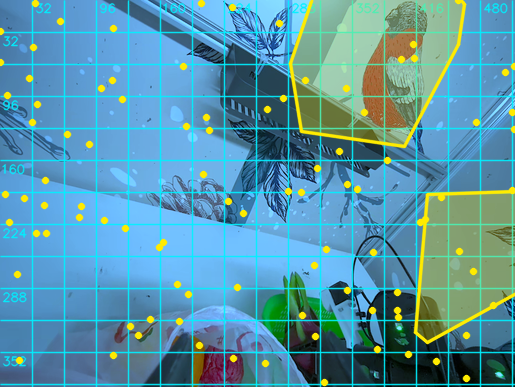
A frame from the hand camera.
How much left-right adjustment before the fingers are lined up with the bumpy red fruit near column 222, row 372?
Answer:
left: 4.9 centimetres
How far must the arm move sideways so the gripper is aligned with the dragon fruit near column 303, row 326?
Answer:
right: 8.2 centimetres
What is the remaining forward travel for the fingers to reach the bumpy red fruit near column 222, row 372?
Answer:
around 15.3 centimetres
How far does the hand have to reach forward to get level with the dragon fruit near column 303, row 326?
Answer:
around 21.6 centimetres
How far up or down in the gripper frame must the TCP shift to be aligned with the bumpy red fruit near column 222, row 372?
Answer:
down: 28.4 centimetres
